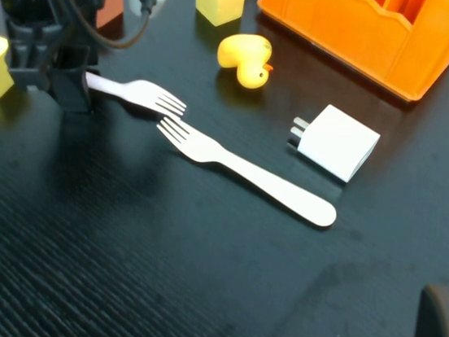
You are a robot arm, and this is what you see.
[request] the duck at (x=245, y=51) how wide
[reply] 1.8 inches
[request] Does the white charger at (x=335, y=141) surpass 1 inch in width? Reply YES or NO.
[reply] YES
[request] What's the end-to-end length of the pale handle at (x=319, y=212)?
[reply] 4.1 inches
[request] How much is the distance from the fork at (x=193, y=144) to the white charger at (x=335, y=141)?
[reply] 4.6 inches
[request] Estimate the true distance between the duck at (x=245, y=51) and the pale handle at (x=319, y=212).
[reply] 6.4 inches
